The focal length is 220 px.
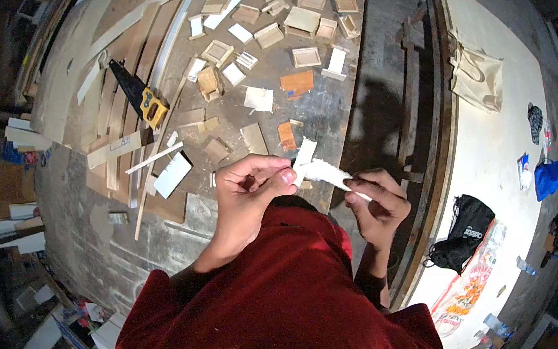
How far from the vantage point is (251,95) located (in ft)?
2.164

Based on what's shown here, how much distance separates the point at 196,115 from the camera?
0.670 m

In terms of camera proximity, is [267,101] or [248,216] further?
[267,101]

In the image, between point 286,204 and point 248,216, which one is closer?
point 248,216

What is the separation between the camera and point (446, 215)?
2.131 ft

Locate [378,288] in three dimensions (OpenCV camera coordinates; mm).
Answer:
(187, 222, 340)

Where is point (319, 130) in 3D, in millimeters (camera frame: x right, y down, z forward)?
(125, -134, 649)

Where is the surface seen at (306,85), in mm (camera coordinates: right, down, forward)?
(85, -284, 642)

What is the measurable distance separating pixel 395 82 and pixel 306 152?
1414 mm

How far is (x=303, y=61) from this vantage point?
62.3 cm

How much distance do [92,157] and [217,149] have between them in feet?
1.793

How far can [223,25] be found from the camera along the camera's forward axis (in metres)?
0.635

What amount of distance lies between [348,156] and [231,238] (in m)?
1.262

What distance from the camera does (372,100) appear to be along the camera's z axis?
4.214 ft

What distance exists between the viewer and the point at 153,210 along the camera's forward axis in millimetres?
699

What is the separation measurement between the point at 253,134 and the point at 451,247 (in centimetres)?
89.8

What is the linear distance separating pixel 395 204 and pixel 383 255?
11.7cm

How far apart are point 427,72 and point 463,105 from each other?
96.1 centimetres

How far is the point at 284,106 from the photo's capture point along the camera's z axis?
2.149 ft

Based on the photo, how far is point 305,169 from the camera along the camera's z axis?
0.816ft
